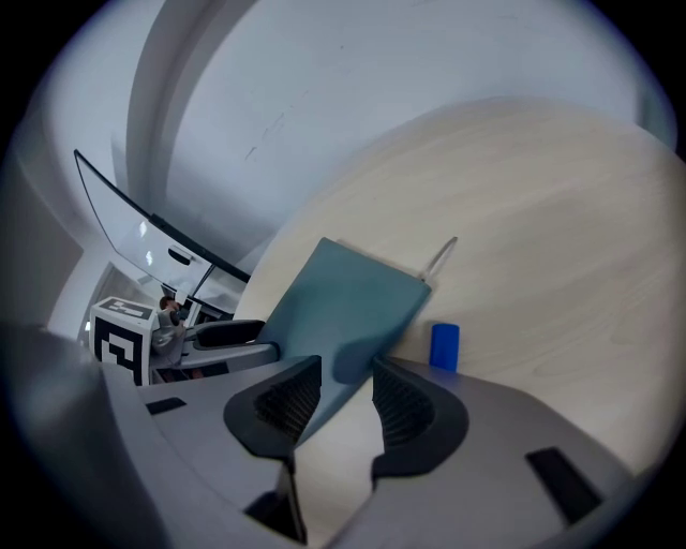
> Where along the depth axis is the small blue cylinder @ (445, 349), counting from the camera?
0.09 metres
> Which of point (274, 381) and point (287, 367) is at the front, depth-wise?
point (274, 381)
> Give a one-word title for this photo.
Tabletop
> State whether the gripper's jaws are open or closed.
Partly open
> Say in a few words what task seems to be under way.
Handling items on a table
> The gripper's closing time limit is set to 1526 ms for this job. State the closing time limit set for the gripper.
The gripper's closing time limit is 1526 ms.
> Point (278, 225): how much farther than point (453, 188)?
0.64 metres
